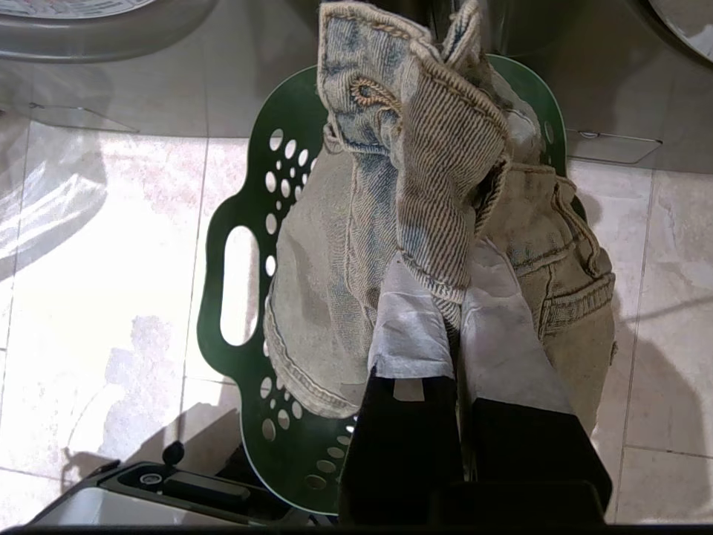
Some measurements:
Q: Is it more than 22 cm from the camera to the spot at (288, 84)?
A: Yep.
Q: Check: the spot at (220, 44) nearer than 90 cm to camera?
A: Yep.
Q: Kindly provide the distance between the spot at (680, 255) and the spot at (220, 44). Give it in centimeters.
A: 62.9 cm.
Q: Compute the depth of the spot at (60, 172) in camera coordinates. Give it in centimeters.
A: 86.1 cm.
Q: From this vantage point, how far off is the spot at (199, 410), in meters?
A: 0.792 m.
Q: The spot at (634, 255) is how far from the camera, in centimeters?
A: 63.1 cm.
